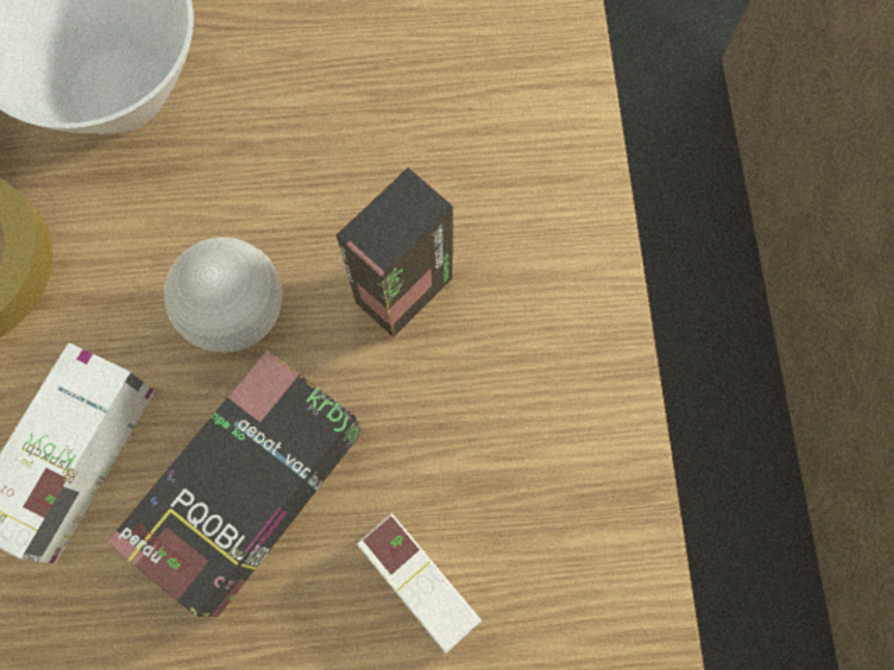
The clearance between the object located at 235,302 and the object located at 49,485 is 34 mm.
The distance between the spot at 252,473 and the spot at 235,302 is 94 mm.
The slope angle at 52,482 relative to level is 1°.
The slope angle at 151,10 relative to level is 61°.
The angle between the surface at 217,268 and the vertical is 81°.
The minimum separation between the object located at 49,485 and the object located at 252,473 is 37 mm.
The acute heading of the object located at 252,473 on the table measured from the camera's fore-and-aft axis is 37°.
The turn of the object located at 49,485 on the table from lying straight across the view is 65°.
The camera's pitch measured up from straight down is 17°.
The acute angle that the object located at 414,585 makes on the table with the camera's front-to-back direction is 40°.
